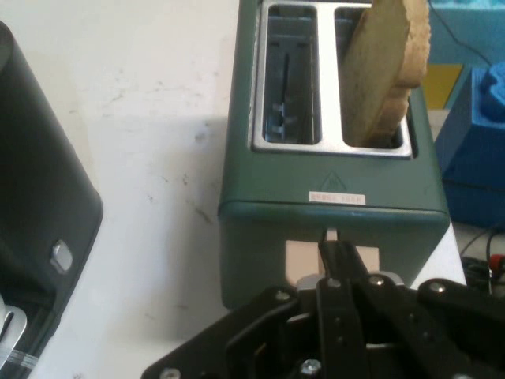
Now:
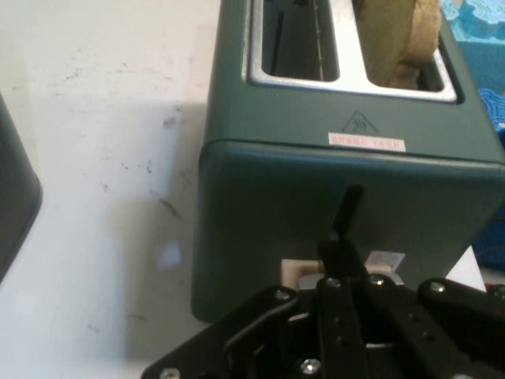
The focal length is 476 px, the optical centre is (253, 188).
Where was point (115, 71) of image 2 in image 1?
[153, 90]
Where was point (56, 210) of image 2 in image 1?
[114, 220]
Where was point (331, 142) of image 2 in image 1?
[310, 199]
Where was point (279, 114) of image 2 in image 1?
[274, 176]
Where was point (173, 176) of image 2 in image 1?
[204, 186]
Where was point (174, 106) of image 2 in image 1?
[203, 121]
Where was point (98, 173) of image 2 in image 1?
[144, 186]
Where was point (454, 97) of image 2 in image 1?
[410, 152]
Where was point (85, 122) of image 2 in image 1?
[131, 141]
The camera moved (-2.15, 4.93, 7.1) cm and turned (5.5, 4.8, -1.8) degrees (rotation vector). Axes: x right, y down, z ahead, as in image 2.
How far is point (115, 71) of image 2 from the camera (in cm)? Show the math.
Match in image 1: (153, 90)
Lens distortion: small
With the camera's turn undone = (153, 90) rotated by (-5.5, -4.8, 1.8) degrees = (115, 132)
Shift in y = 132 - 71 = 61 px
Pixels from centre = 132 - 188 = -56 px
Depth = (focal length * move down - pixels from centre * move ahead) / shift = (476 * 4.93 - (-56) * 7.1) / 61 = (2346.68 - (-397.6)) / 61 = 2744.28 / 61 = 45.0 cm
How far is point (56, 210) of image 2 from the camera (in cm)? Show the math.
Match in image 1: (114, 220)
Lens distortion: small
With the camera's turn undone = (114, 220) rotated by (-5.5, -4.8, 1.8) degrees = (66, 263)
Shift in y = 263 - 210 = 53 px
Pixels from centre = 263 - 188 = 75 px
Depth = (focal length * move down - pixels from centre * move ahead) / shift = (476 * 4.93 - 75 * 7.1) / 53 = (2346.68 - 532.5) / 53 = 1814.18 / 53 = 34.2 cm
